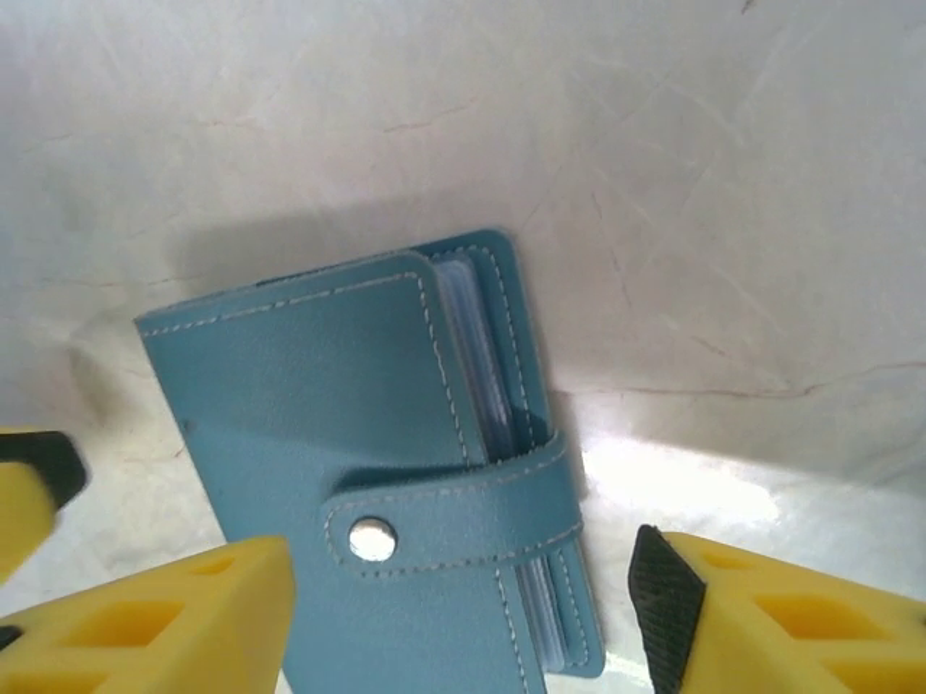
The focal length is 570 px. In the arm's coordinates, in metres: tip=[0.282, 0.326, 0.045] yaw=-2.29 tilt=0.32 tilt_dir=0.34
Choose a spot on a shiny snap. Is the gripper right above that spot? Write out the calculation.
Shiny snap: at (374, 541)
Going straight down, the gripper lands at: (485, 515)
Gap right in the image ≈ -0.022 m
Gap up in the image ≈ -0.008 m
Image right, in the arm's axes = (cos(yaw), sin(yaw)) = (cos(-2.29), sin(-2.29)) = (-0.659, -0.752)
Image up, in the arm's axes = (-sin(yaw), cos(yaw)) = (0.752, -0.659)
Move = gap right × image right + gap up × image up = -0.022 × (-0.659, -0.752) + (-0.008) × (0.752, -0.659) = (0.008, 0.022) m
New position = tip + move = (0.282, 0.326) + (0.008, 0.022) = (0.290, 0.348) m
Distance to move = √(0.008² + 0.022²) = 0.023 m
Lined up (within 0.02 m)? 0.023 ≥ 0.02, so no
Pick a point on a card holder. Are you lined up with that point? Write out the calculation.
Card holder: at (326, 405)
Going straight down, the gripper lands at: (485, 515)
Gap right in the image ≈ -0.031 m
Gap up in the image ≈ 0.019 m
Image right, in the arm's axes = (cos(yaw), sin(yaw)) = (cos(-2.29), sin(-2.29)) = (-0.659, -0.752)
Image up, in the arm's axes = (-sin(yaw), cos(yaw)) = (0.752, -0.659)
Move = gap right × image right + gap up × image up = -0.031 × (-0.659, -0.752) + 0.019 × (0.752, -0.659) = (0.035, 0.011) m
New position = tip + move = (0.282, 0.326) + (0.035, 0.011) = (0.317, 0.337) m
Distance to move = √(0.035² + 0.011²) = 0.037 m
Lined up (within 0.02 m)? 0.037 ≥ 0.02, so no
